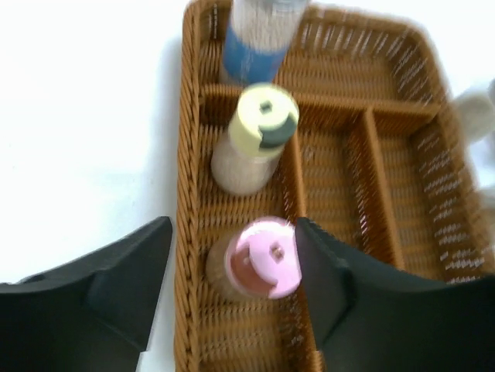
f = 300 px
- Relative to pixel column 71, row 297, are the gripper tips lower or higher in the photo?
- Higher
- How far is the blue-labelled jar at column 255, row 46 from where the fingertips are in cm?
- 17.5 centimeters
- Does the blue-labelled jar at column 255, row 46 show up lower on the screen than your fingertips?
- No
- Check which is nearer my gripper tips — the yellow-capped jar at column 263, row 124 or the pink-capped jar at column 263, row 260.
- The pink-capped jar
